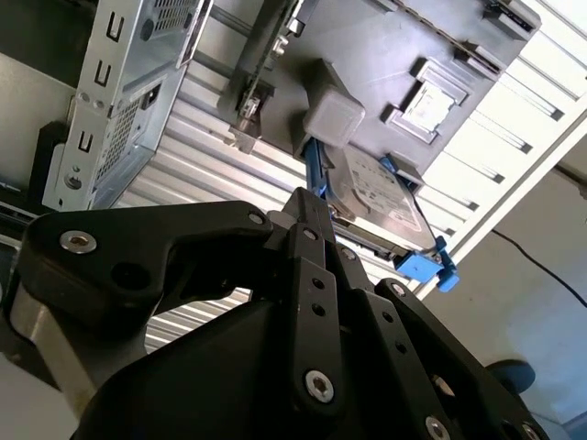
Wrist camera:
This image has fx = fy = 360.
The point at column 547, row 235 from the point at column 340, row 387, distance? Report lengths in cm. about 172.6 cm
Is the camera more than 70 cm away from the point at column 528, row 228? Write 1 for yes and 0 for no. 1
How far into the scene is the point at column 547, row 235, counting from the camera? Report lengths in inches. about 57.3 in
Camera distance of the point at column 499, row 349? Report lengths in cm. about 185.2 cm
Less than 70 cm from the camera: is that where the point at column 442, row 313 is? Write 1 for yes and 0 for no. 0
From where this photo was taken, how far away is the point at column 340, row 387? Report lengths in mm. about 64 mm
